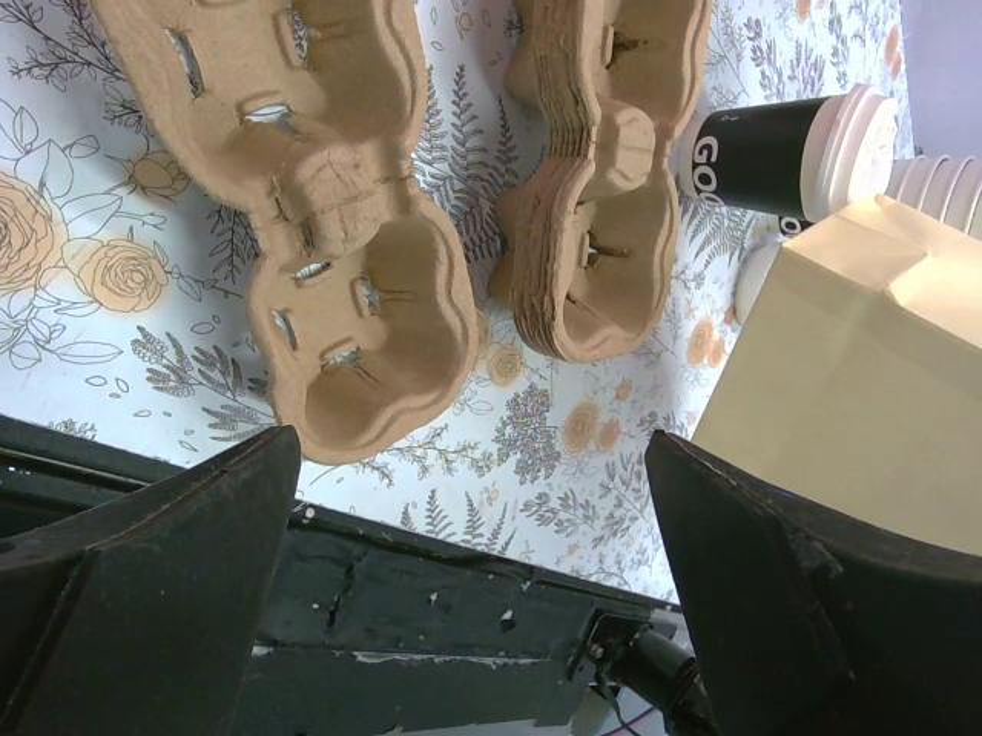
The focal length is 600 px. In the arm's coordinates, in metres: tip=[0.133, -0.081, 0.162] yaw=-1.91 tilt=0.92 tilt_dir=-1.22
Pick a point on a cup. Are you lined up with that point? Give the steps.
Cup: at (800, 160)
Where the gripper would land if it went straight down: (276, 354)
Gap right in the image ≈ 0.322 m
Gap up in the image ≈ 0.066 m
Image right, in the arm's axes = (cos(yaw), sin(yaw)) = (cos(-1.91), sin(-1.91)) = (-0.333, -0.943)
Image up, in the arm's axes = (-sin(yaw), cos(yaw)) = (0.943, -0.333)
Move = gap right × image right + gap up × image up = 0.322 × (-0.333, -0.943) + 0.066 × (0.943, -0.333) = (-0.045, -0.326) m
Target = tip + move = (0.133, -0.081) + (-0.045, -0.326) = (0.088, -0.407) m
Length of the move = √((-0.045)² + (-0.326)²) = 0.329 m
Lined up (within 0.02 m)? 0.329 ≥ 0.02, so no
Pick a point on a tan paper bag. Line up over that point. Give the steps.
Tan paper bag: at (847, 402)
Where the gripper would land if it went straight down: (276, 354)
Gap right in the image ≈ 0.245 m
Gap up in the image ≈ -0.052 m
Image right, in the arm's axes = (cos(yaw), sin(yaw)) = (cos(-1.91), sin(-1.91)) = (-0.333, -0.943)
Image up, in the arm's axes = (-sin(yaw), cos(yaw)) = (0.943, -0.333)
Move = gap right × image right + gap up × image up = 0.245 × (-0.333, -0.943) + (-0.052) × (0.943, -0.333) = (-0.131, -0.214) m
Target = tip + move = (0.133, -0.081) + (-0.131, -0.214) = (0.002, -0.295) m
Length of the move = √((-0.131)² + (-0.214)²) = 0.251 m
Already lined up (within 0.02 m)? 0.251 ≥ 0.02, so no
